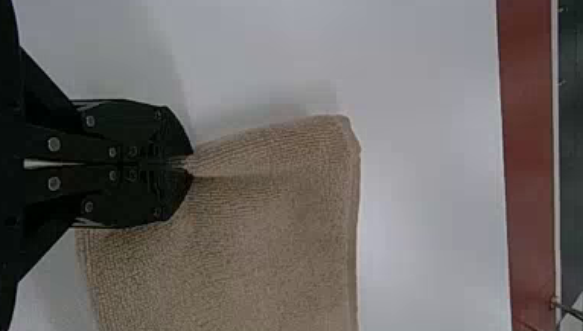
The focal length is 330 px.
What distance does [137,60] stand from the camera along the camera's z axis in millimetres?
188

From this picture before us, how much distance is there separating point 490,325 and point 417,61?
367 millimetres

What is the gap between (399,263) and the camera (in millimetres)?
326

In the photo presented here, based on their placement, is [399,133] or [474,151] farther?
[474,151]

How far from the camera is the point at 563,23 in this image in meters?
2.274

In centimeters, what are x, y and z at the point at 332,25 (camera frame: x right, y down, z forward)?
(3.2, -10.9, 25.4)

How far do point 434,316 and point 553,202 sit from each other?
2830mm

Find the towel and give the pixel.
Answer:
(267, 240)

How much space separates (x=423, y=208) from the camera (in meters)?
0.335

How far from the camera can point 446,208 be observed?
355 mm

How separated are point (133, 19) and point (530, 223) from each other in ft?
9.300

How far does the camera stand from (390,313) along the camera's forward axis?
0.328 meters

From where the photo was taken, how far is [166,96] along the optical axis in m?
0.198

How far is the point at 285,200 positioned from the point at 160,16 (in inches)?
5.65

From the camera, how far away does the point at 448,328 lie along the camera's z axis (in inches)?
15.05

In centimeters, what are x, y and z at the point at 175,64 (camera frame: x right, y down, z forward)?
(-6.9, -6.0, 19.9)

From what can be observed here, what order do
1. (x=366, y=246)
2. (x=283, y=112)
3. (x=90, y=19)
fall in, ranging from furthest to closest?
(x=366, y=246)
(x=283, y=112)
(x=90, y=19)

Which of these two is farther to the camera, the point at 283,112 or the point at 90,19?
the point at 283,112
